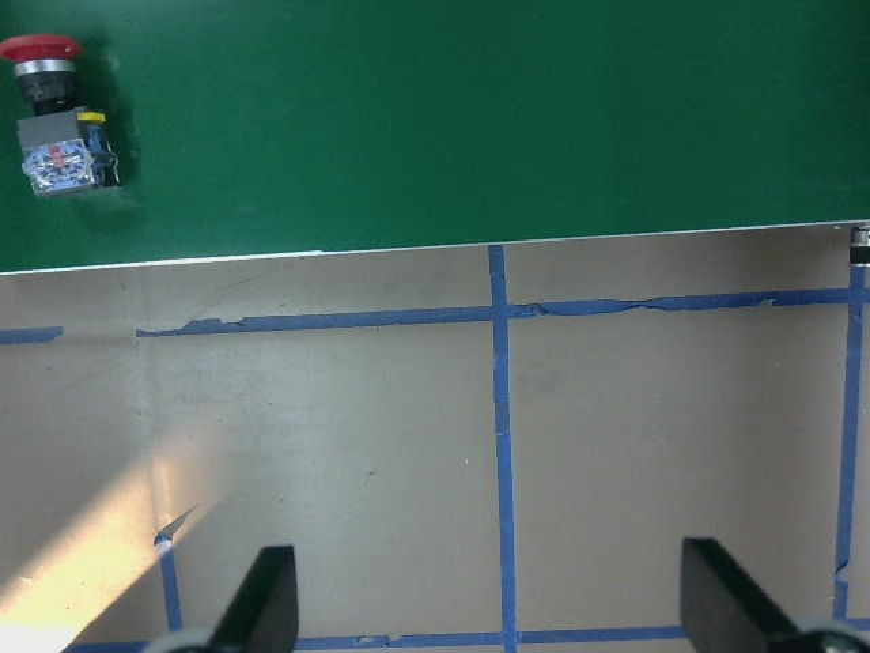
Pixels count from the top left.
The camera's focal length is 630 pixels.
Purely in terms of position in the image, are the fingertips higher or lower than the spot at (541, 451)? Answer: In the image, the fingertips appear lower than the spot at (541, 451).
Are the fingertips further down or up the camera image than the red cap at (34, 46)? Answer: The fingertips are further down in the camera image.
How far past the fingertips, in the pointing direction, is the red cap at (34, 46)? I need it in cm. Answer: 18.2 centimetres along the approach axis.
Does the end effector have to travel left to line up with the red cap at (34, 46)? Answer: yes
